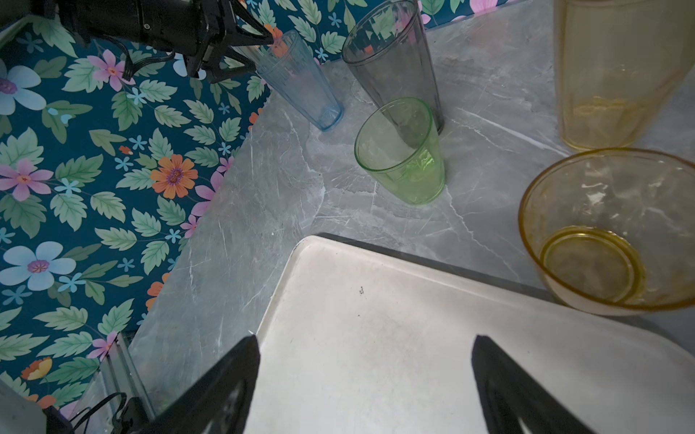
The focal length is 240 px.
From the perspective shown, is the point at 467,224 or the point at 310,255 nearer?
the point at 467,224

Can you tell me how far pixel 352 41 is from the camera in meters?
0.264

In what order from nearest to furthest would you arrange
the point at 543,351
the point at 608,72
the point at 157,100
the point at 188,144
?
the point at 608,72 → the point at 543,351 → the point at 157,100 → the point at 188,144

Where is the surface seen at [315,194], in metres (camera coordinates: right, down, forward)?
(-0.079, -0.023, 0.407)

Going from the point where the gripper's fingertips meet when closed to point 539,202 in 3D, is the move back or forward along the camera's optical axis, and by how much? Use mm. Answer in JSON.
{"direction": "forward", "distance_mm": 65}

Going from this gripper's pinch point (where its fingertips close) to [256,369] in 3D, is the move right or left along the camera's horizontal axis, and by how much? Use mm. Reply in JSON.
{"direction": "left", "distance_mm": 41}

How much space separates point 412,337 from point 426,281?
5.2cm

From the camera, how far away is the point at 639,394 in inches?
5.98

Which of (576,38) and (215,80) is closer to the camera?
(576,38)

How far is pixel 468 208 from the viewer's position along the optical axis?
0.861ft

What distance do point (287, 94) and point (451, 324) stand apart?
375 millimetres

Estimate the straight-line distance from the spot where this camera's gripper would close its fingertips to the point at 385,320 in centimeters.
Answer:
17.2

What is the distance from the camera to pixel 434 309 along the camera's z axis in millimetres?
234

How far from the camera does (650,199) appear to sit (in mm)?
143

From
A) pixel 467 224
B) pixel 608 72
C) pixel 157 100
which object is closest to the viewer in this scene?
pixel 608 72

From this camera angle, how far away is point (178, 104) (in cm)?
60.4

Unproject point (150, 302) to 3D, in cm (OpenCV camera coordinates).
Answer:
(-53.0, 21.9, 60.4)

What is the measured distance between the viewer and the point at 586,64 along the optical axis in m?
0.159

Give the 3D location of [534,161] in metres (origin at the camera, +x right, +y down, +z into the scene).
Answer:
(0.173, -0.045, 0.247)

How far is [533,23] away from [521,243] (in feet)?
0.946

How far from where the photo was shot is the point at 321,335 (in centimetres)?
28.5

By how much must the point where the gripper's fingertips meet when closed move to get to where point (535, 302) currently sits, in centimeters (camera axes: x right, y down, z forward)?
(13.7, 1.9, 9.9)

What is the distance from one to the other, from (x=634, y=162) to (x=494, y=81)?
0.728 feet

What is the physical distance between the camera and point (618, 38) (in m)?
0.137

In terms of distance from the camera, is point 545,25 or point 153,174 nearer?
point 545,25

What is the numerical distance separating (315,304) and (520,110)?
325 mm

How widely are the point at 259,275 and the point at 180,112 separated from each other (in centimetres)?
48.6
